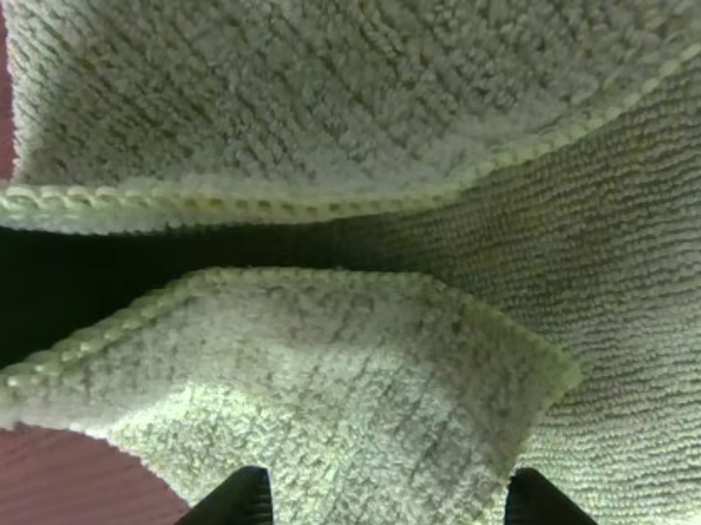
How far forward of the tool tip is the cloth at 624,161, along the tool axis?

about 1.7 centimeters

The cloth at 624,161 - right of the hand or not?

yes

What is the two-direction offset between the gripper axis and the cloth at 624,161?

right 4.0 centimeters / up 5.4 centimeters

